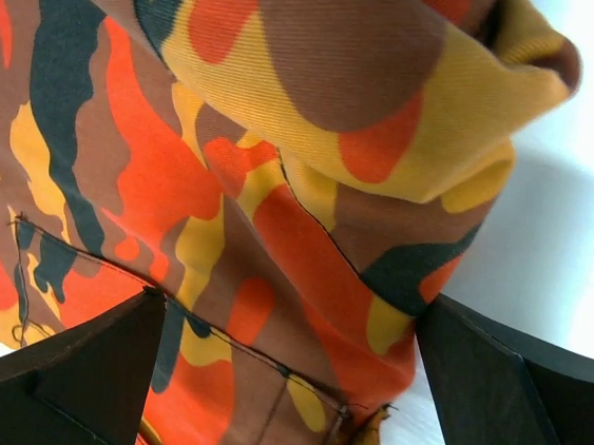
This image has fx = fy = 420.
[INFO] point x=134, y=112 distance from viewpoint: 15.9 cm.
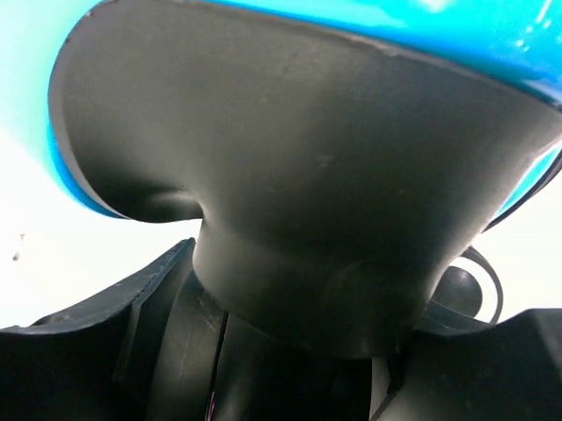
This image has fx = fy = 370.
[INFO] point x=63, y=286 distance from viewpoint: 41.3 cm.
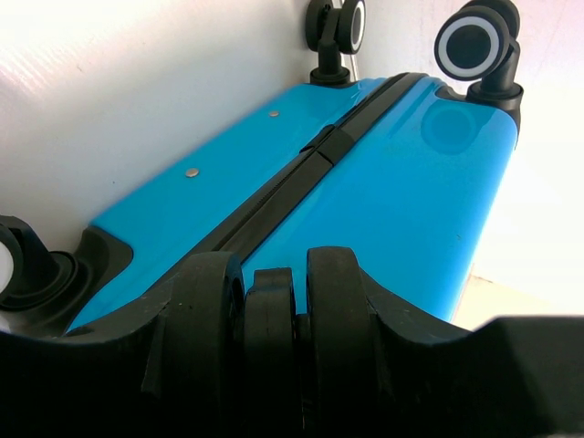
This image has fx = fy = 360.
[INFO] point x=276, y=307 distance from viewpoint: 9.0 cm.
